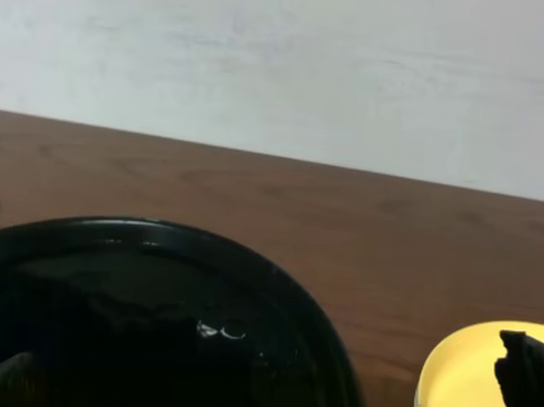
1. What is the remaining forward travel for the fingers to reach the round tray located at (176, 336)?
0.192 m
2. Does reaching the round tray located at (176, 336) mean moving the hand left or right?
Left
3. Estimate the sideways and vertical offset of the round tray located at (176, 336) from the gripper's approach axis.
Left 0.061 m; down 0.146 m
